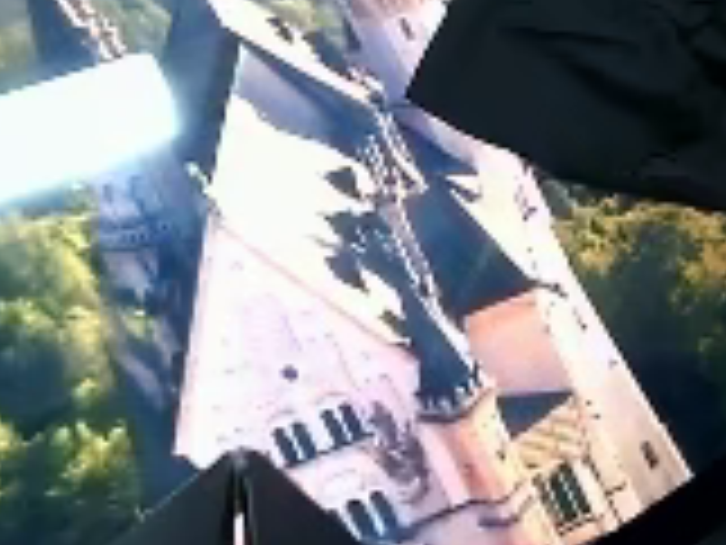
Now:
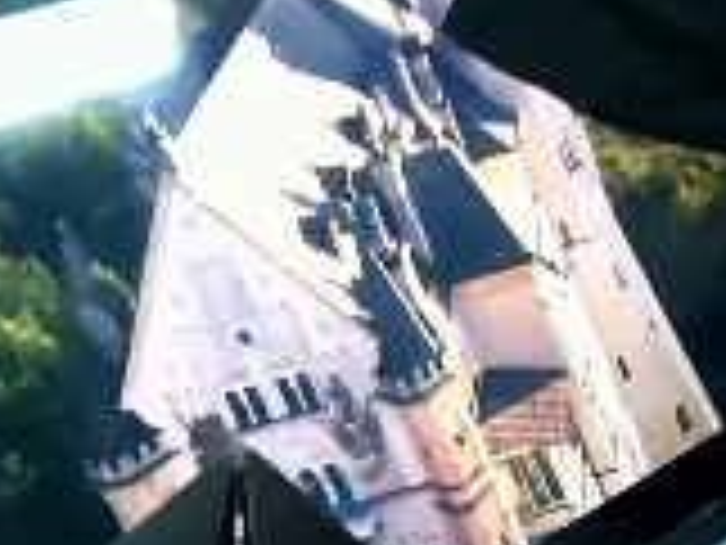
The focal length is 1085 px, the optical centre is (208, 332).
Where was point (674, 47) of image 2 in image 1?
[627, 107]
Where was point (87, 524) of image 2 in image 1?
out of view
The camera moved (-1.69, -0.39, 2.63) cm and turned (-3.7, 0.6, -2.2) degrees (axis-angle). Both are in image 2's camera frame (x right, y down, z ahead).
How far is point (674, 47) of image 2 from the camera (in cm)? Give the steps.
Same point in image 1: (627, 107)
Lens distortion: small
Corrected for the turn = (627, 107) rotated by (3.7, -0.6, 2.2) degrees = (630, 50)
Disparity in x = 630 − 674 = -44 px
Pixels from centre = 630 − 208 = 422 px
Depth = (focal length × move right − pixels from centre × move ahead) / disparity = (1085 × (-1.69) − 422 × 2.63) / (-44) = (-1833.65 − 1109.86) / (-44) = -2943.51 / (-44) = 66.9 cm
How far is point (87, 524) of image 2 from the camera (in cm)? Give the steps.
Same point in image 1: out of view, so can't triangulate
Estimated depth ≈ 49.8 cm
